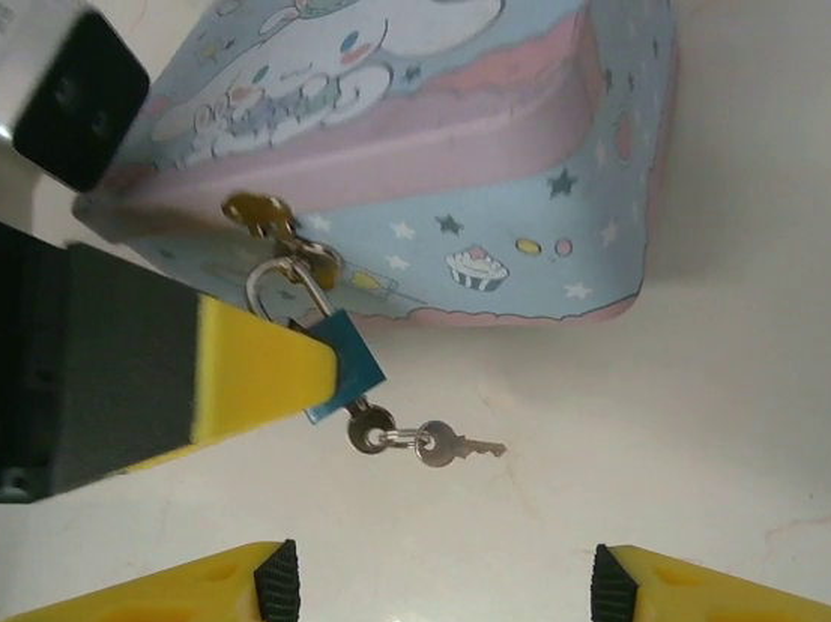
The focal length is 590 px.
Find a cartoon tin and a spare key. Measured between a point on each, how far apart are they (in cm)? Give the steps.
Cartoon tin: pixel (456, 181), depth ≈ 12.3 cm
Spare key: pixel (463, 446), depth ≈ 22.1 cm
Difference across the image ≈ 7.0 cm
Depth difference = 22.1 - 12.3 = 9.8 cm
Straight-line distance = √(difference across the image² + depth difference²) = √(7.0² + 9.8²) = 12.0 cm
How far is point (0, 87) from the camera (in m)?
0.139
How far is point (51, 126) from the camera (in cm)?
15.1
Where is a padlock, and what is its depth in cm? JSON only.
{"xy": [347, 365], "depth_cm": 16.3}
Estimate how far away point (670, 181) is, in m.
0.201
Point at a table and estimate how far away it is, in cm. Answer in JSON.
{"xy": [741, 421], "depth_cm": 17.6}
